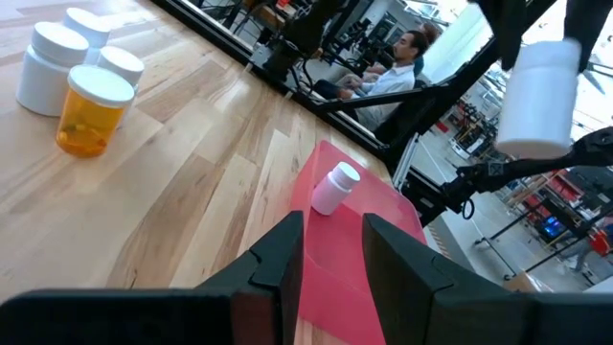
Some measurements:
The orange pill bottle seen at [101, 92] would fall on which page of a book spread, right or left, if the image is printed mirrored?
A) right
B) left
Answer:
A
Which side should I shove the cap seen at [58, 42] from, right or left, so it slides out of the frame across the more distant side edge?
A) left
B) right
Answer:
A
